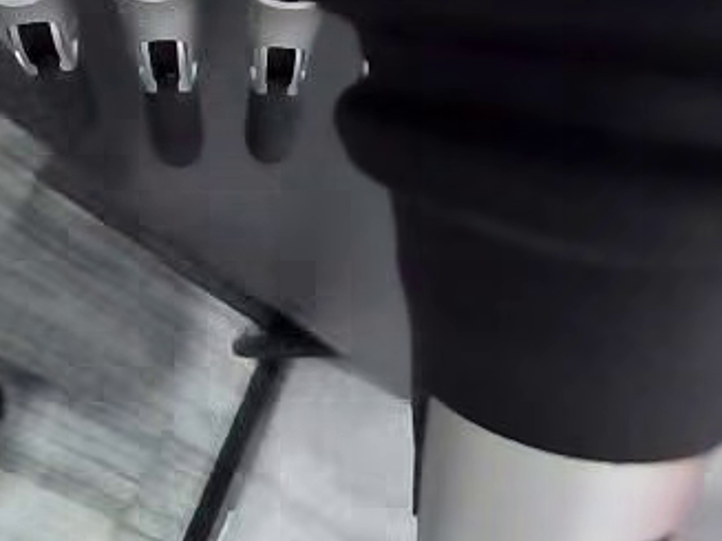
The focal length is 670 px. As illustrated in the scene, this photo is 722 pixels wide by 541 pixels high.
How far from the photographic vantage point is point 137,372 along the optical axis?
680 mm

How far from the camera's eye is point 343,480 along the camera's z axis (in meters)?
0.596

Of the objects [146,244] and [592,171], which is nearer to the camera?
[592,171]

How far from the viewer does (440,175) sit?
65 millimetres

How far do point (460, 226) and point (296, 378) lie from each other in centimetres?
66.3

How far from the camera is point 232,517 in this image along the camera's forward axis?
0.680 m

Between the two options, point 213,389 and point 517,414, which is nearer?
point 517,414

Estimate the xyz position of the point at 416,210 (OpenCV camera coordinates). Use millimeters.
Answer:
(6, -6, 71)

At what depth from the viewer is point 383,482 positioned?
1.848 feet

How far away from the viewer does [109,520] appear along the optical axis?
2.151ft

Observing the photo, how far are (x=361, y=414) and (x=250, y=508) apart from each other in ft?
0.525

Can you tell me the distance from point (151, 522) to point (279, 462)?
0.153 m

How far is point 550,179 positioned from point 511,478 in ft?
0.134

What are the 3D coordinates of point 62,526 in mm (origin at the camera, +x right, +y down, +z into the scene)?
(-286, 246, 626)

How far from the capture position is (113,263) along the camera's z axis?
0.666 metres

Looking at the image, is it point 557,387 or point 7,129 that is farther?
point 7,129

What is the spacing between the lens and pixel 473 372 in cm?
7.7

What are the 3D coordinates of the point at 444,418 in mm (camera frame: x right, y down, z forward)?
(10, 19, 87)

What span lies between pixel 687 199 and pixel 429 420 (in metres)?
0.048

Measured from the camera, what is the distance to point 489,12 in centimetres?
5.7

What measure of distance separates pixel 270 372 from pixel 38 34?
0.653m
